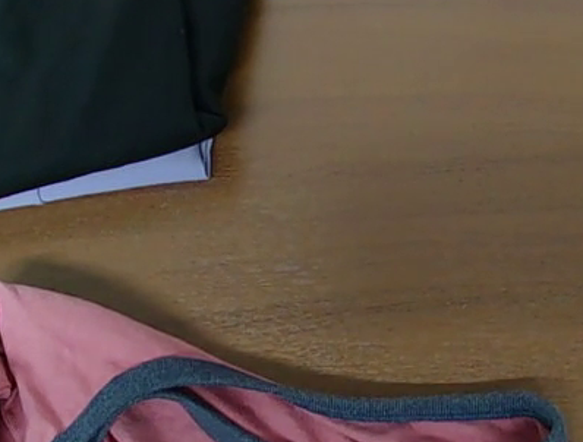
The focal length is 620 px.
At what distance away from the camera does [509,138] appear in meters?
0.35

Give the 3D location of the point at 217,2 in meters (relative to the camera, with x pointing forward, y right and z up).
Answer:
(0.392, -0.053, 0.147)

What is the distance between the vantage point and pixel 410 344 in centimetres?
29.8

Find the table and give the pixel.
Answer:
(525,130)

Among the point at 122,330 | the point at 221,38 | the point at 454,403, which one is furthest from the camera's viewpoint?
the point at 221,38

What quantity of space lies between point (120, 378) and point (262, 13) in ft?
0.89

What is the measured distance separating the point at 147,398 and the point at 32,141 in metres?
0.17

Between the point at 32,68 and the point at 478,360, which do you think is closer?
the point at 478,360

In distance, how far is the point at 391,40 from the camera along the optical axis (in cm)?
39.5

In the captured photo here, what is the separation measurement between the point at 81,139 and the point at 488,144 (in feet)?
0.77

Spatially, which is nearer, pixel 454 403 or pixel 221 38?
pixel 454 403

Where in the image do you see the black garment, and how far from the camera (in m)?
[71,57], 0.371 m

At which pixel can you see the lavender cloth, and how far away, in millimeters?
(113, 177), 368 millimeters

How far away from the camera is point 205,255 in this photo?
1.119ft

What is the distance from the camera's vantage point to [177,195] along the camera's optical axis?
36.3 centimetres

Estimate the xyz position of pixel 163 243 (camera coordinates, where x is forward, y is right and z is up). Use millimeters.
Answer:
(349, -74, -12)

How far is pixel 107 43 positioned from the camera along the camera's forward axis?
1.199 ft

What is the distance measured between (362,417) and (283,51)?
9.64 inches

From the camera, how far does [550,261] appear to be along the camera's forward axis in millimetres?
306

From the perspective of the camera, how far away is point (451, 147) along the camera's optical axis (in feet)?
1.14
